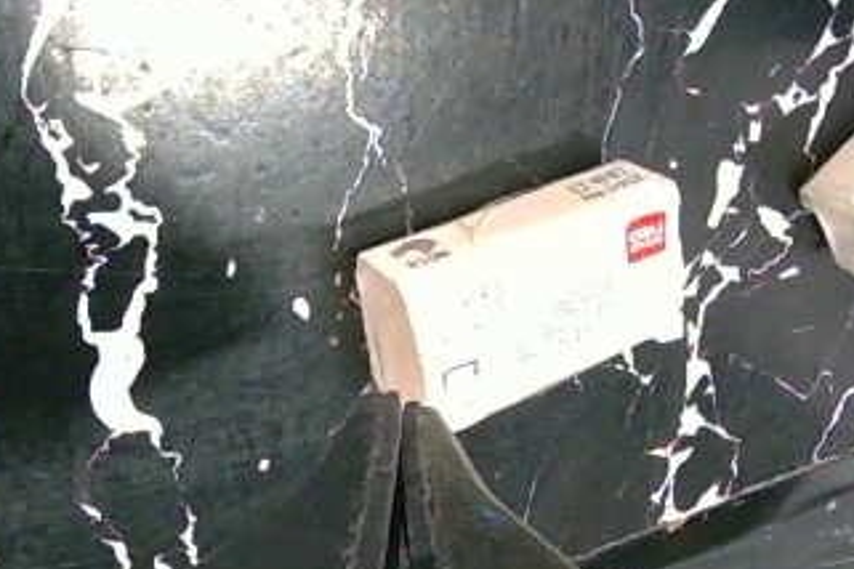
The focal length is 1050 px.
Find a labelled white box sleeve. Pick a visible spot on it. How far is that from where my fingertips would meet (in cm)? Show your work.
Where the fingertips would meet: at (398, 425), depth ≈ 14.9 cm
Labelled white box sleeve: at (504, 301), depth ≈ 16.7 cm
Forward = object depth - fingertip depth = 16.7 - 14.9 = 1.8 cm
Right of the fingertips ≈ 1.7 cm
Down from the fingertips ≈ -1.8 cm
Straight-line distance = sqrt(forward^2 + right^2 + down^2) = sqrt(1.8^2 + 1.7^2 + (-1.8)^2) = 3.1 cm
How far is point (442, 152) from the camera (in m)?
0.171
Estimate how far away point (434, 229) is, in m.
0.171
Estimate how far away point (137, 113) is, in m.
0.142
